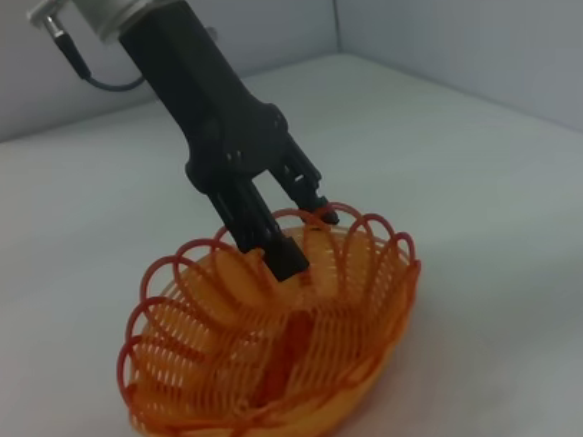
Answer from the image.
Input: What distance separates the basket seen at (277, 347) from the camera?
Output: Relative to the camera, the basket seen at (277, 347) sits at a depth of 44 centimeters.
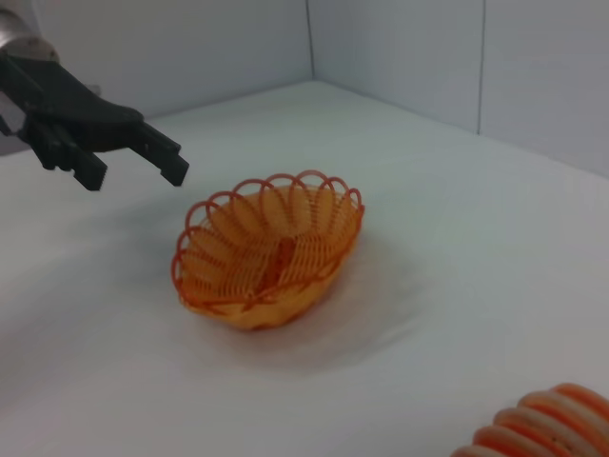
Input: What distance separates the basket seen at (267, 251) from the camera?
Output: Relative to the camera, the basket seen at (267, 251) sits at a depth of 47 centimeters.
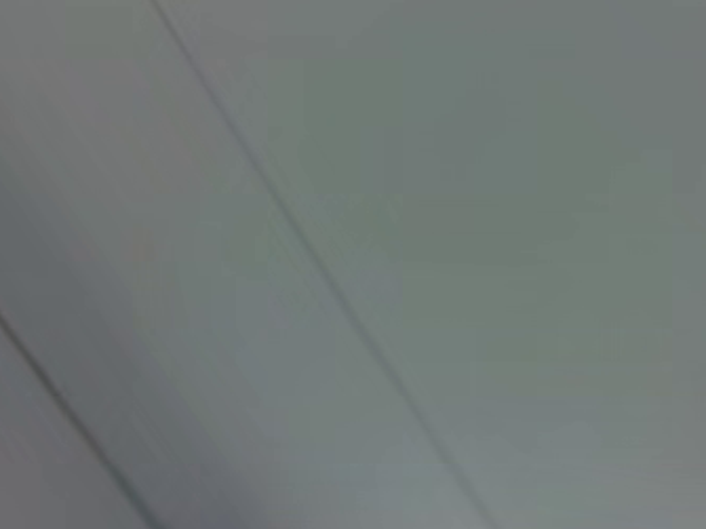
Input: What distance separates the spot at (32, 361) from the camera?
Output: Relative to the camera, the spot at (32, 361) sits at a depth of 95 centimeters.
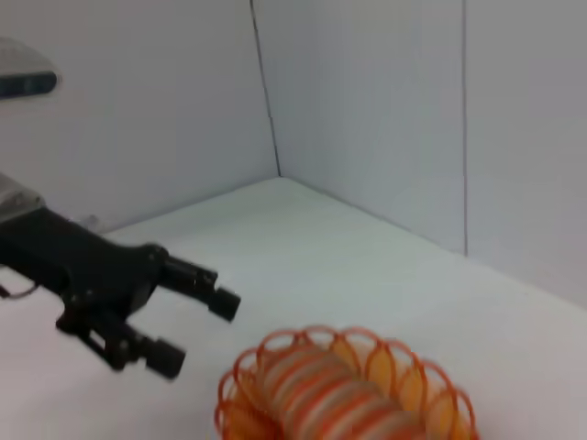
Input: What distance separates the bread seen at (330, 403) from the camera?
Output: Relative to the camera, the bread seen at (330, 403) sits at a depth of 32 centimeters.
